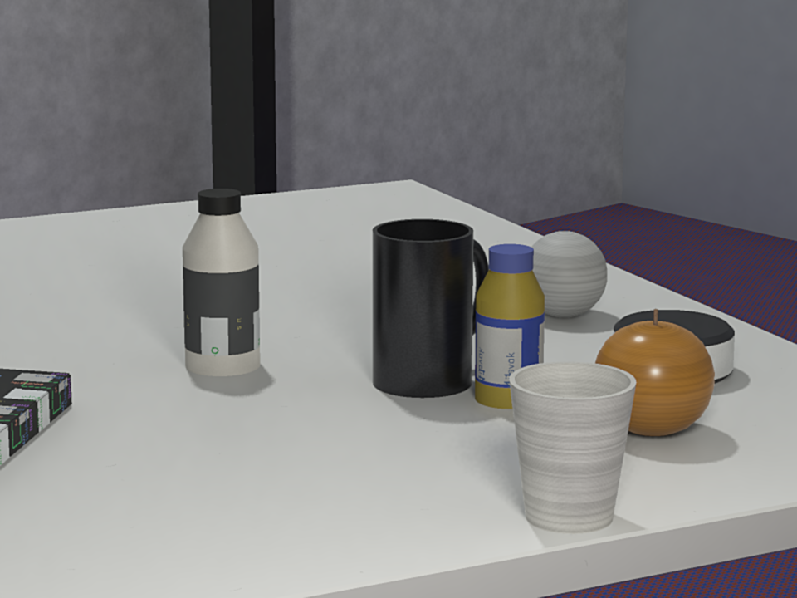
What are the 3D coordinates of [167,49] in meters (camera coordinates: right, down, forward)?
(-0.504, -0.543, 4.551)

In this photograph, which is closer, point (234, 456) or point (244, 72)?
point (234, 456)

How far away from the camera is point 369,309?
164.1 centimetres

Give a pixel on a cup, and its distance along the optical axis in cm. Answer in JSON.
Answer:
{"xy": [571, 442], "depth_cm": 115.9}

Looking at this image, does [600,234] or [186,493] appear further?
[600,234]

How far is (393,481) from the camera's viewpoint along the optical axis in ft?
4.146

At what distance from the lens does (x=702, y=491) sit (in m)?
1.248

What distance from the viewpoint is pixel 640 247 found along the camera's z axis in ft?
16.964

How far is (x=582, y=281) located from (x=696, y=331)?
0.150 meters

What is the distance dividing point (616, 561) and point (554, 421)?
0.092 m

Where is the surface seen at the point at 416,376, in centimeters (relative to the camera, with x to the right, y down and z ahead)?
(1.2, 5.3, 141.8)

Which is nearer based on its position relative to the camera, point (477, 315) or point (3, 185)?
point (477, 315)

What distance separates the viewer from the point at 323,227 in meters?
1.913

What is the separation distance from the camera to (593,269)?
1.587m

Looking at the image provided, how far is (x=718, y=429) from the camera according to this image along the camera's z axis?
1359 millimetres

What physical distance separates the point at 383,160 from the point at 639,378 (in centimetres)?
376.0

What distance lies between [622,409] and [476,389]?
0.260 m

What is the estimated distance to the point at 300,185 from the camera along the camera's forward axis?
4.884m
